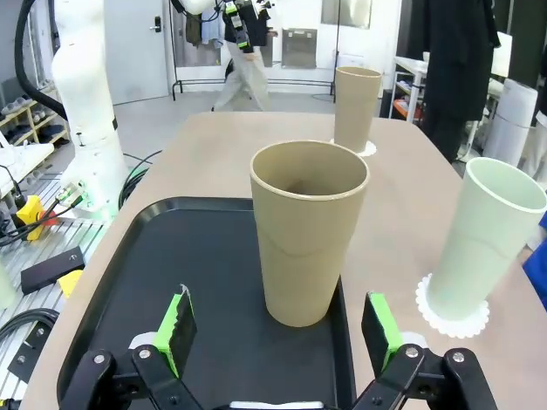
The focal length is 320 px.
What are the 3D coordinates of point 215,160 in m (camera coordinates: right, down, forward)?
(-0.104, -0.080, 0.562)

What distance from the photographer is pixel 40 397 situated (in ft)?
0.654

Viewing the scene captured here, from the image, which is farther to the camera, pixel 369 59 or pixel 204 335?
pixel 369 59

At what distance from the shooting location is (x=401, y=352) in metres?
0.086

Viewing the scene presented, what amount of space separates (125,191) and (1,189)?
0.409 meters

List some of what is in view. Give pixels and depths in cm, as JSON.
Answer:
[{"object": "lacy coaster", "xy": [452, 320], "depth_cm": 28.3}, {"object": "tan cup", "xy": [308, 231], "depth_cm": 20.2}]

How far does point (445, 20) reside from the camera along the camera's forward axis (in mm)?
1541

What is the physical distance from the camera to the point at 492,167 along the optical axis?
0.819 ft

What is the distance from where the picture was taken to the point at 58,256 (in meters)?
0.524

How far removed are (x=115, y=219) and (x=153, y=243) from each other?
9.1 centimetres

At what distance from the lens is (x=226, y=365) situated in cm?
25.1

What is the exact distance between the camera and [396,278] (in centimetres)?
33.8

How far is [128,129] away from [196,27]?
136.9cm

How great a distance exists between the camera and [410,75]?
111.82 inches

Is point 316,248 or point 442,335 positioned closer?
point 316,248

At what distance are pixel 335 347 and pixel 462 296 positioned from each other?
0.135 metres

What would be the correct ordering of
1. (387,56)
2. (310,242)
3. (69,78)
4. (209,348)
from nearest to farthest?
(310,242)
(209,348)
(69,78)
(387,56)

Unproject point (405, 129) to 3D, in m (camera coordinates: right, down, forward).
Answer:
(0.326, -0.189, 0.727)
